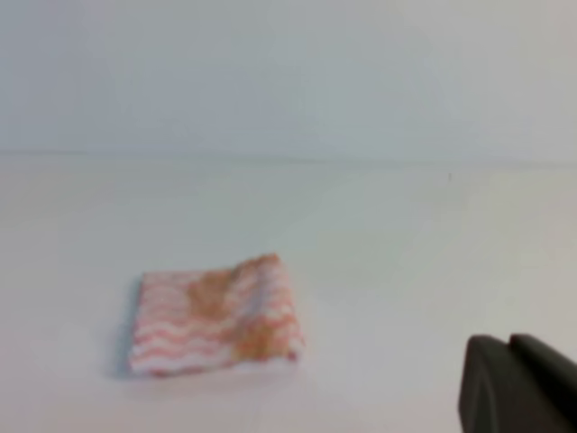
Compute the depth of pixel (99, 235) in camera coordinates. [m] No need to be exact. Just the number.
0.45
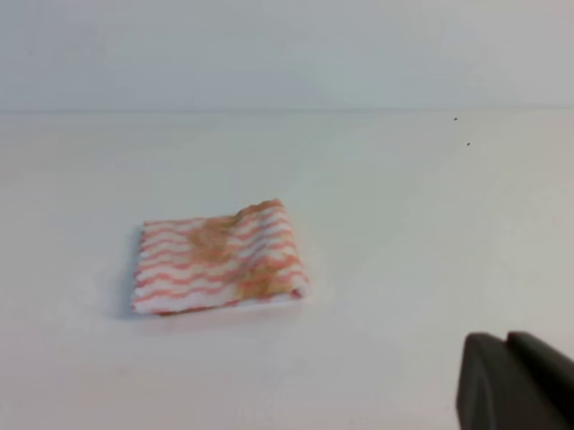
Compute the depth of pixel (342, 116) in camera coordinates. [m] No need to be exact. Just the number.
0.57
